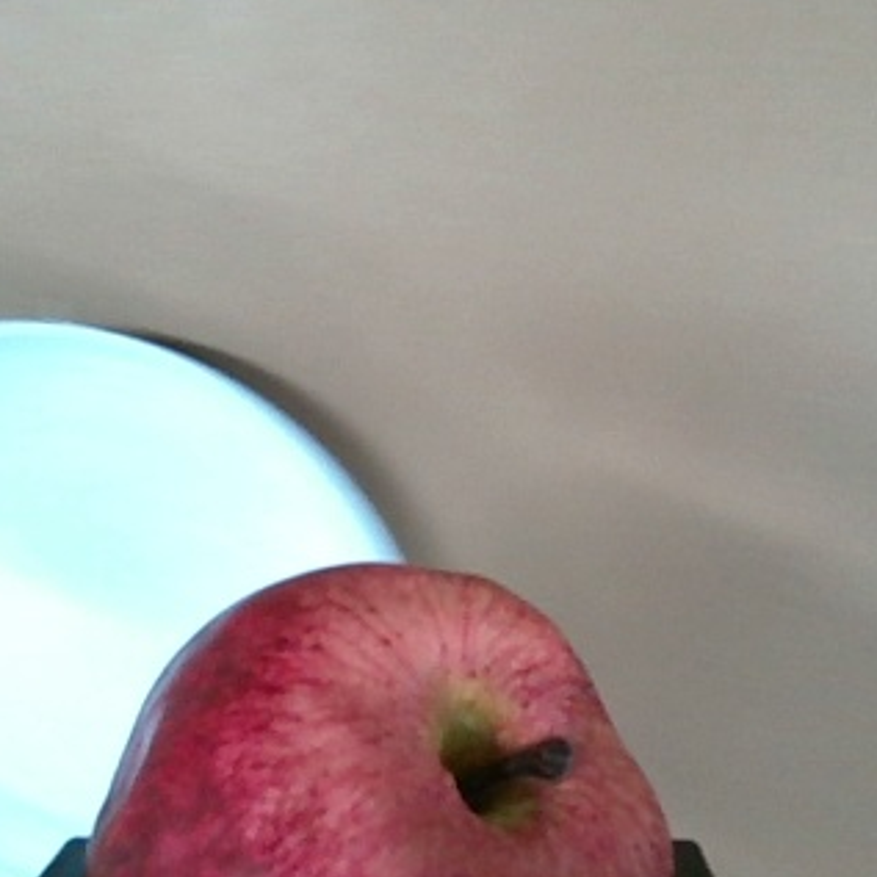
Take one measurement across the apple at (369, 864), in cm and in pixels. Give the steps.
Real size ≈ 6.9 cm
Edge pixels: (87, 864), (670, 864)
Apparent size = 670 - 87 = 583 px
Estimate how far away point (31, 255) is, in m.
0.294
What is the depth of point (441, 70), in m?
0.273
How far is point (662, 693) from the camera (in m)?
0.316
